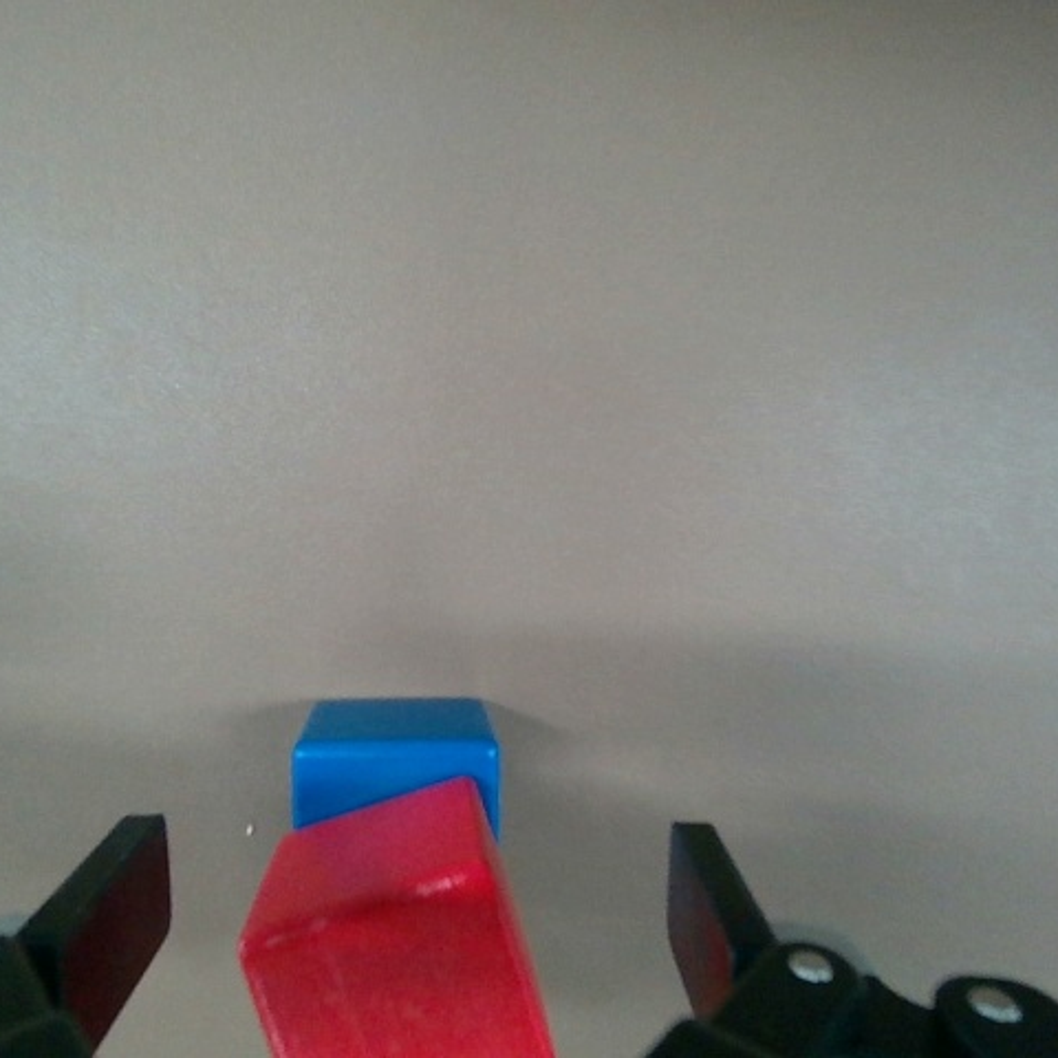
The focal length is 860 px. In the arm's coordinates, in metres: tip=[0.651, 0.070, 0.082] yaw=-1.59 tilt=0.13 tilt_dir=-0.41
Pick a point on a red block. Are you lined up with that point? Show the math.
Red block: at (402, 937)
Spot straight below the gripper: (427, 840)
Offset right in the picture: about -0.005 m
Offset up in the picture: about -0.013 m
Picture right, in the arm's axes = (cos(yaw), sin(yaw)) = (cos(-1.59), sin(-1.59)) = (-0.019, -1.000)
Picture up, in the arm's axes = (-sin(yaw), cos(yaw)) = (1.000, -0.019)
Move = offset right * picture right + offset up * picture up = -0.005 * (-0.019, -1.000) + (-0.013) * (1.000, -0.019) = (-0.013, 0.005) m
Goal = tip + move = (0.651, 0.070) + (-0.013, 0.005) = (0.638, 0.075) m
Length of the move = sqrt((-0.013)^2 + 0.005^2) = 0.014 m
Lined up (within 0.02 m)? 0.014 < 0.02, so yes
